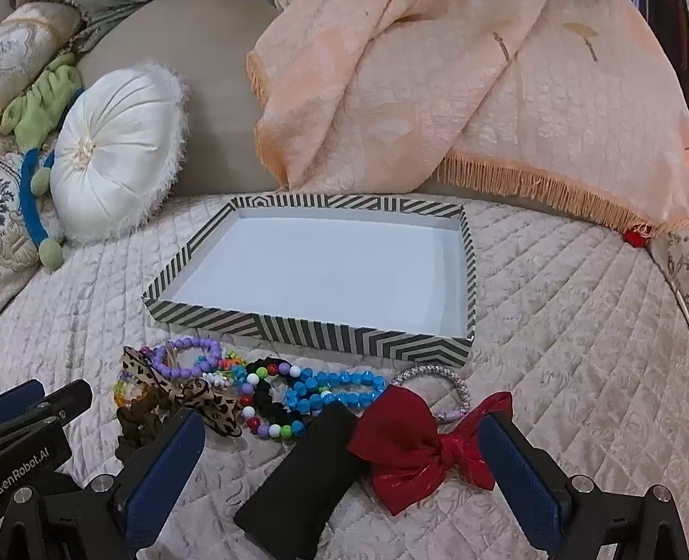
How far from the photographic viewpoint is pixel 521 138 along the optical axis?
1.342ft

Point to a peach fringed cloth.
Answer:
[466, 74]

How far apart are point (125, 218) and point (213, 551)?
1.818 feet

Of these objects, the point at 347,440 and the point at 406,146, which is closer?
the point at 347,440

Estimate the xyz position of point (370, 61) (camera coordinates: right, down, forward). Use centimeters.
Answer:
(4.2, -34.8, 43.9)

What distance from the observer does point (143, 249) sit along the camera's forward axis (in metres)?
0.472

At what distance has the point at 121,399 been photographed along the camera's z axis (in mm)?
239

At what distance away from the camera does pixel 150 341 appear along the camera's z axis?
30.7 cm

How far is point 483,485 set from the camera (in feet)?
0.551

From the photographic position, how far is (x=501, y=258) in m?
0.372

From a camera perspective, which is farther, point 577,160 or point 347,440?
point 577,160

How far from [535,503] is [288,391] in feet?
0.639

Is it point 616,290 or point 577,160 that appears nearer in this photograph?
point 616,290

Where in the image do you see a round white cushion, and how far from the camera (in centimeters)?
[115,145], 45.8 centimeters

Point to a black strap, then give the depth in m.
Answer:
(303, 483), 0.158 m

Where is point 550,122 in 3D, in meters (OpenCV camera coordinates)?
(0.307, -0.247, 0.386)

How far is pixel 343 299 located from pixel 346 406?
137 millimetres

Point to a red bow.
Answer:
[418,453]

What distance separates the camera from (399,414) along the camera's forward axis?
0.168 m

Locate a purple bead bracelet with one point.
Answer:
[186, 354]

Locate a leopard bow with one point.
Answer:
(204,399)

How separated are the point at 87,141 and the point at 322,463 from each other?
69.9cm

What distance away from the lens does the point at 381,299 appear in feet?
1.072
